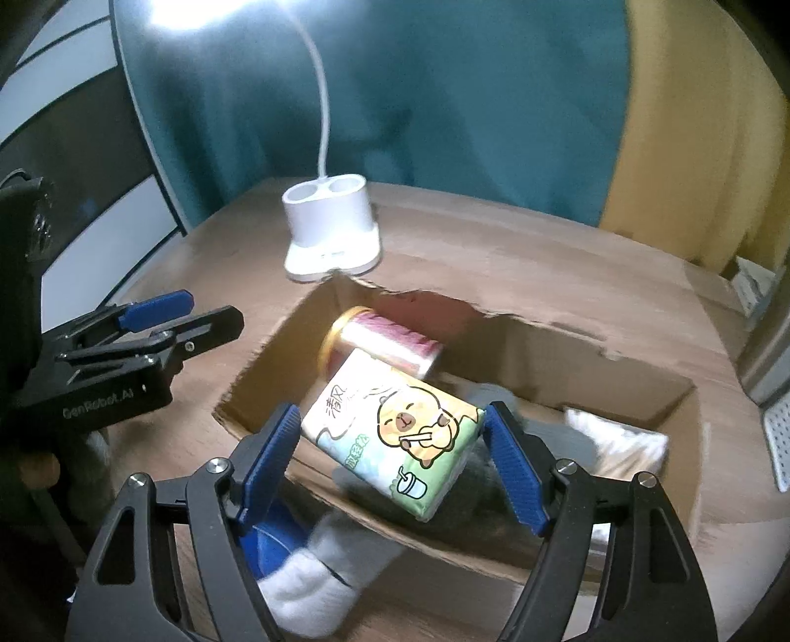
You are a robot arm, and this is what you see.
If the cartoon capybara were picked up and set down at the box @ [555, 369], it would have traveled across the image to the right.
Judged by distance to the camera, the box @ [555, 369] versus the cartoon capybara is farther.
